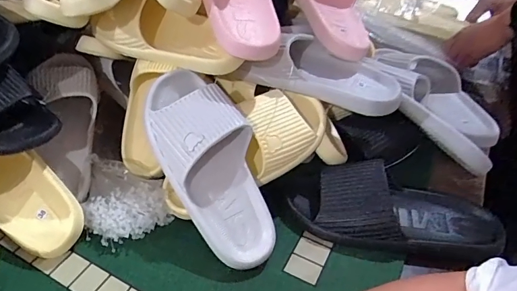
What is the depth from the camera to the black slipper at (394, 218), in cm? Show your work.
Edges: (285, 195), (503, 227)
True span across the view ≈ 28.8 cm
Span in pixels = √((503 - 285)² + (227 - 195)²) = 220 px
Focal length ≈ 390 px
Distance from the camera = focal length · true span / span in pixels = 390 · 28.8 / 220 = 51.1 cm
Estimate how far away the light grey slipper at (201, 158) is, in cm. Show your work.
Edges: (168, 72), (263, 262)
True span across the view ≈ 25.8 cm
Span in pixels = √((263 - 168)² + (262 - 72)²) = 212 px
Distance from the camera = focal length · true span / span in pixels = 390 · 25.8 / 212 = 47.5 cm
